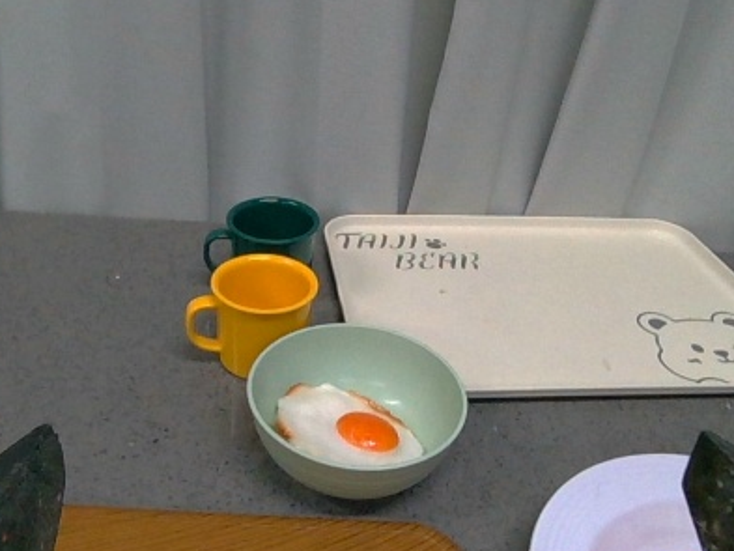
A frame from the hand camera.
<question>distance camera the point at (x=142, y=325)
A: 1.13 metres
B: 0.58 metres</question>
<answer>B</answer>
<question>Along the viewing direction, how far away is the point at (x=430, y=107)?
A: 0.71 metres
B: 0.48 metres</question>
<answer>A</answer>
<question>What's nearer the camera in this picture, the point at (x=477, y=269) or the point at (x=592, y=368)?
A: the point at (x=477, y=269)
B: the point at (x=592, y=368)</question>
<answer>B</answer>
<question>How far is the point at (x=430, y=107) located from the point at (x=592, y=368)?
A: 0.16 metres
B: 0.28 metres
C: 0.49 metres
D: 0.86 metres</question>
<answer>B</answer>
<question>What is the depth value of the point at (x=602, y=296)?
A: 0.68 metres
B: 1.43 metres
C: 3.00 metres
D: 0.33 metres</question>
<answer>A</answer>
<question>In terms of distance from the camera, does the point at (x=533, y=17) exceed the point at (x=727, y=402)?
A: No
B: Yes</question>
<answer>B</answer>
<question>If you measured straight from the point at (x=477, y=269) to the point at (x=727, y=402) with a ruler, what would you get?
A: 0.36 metres
B: 0.58 metres
C: 0.23 metres
D: 0.92 metres</question>
<answer>C</answer>
